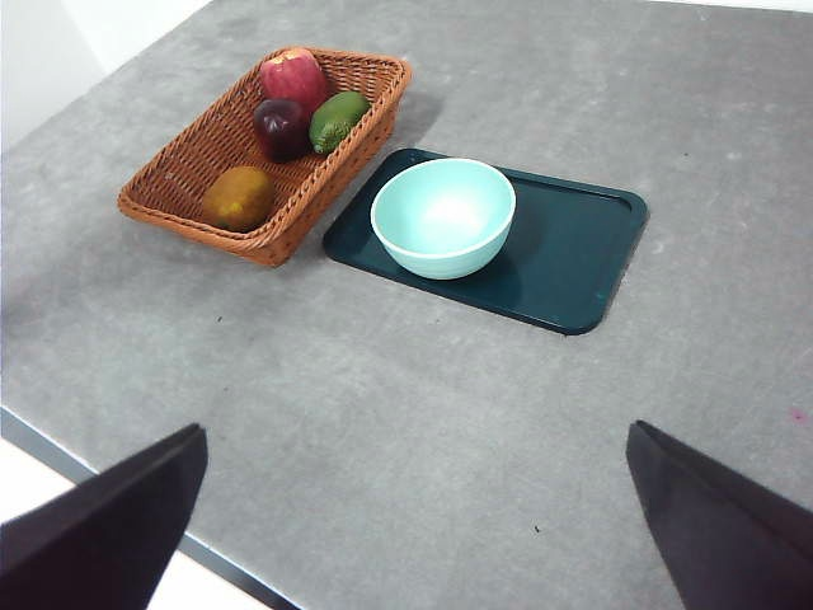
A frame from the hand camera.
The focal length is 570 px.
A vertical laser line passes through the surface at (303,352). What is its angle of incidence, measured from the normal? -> about 0 deg
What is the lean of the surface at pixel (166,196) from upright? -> about 20 deg
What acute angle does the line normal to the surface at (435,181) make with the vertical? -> about 63 deg
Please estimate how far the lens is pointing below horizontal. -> about 51 deg
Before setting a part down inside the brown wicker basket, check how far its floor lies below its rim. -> about 2.1 inches
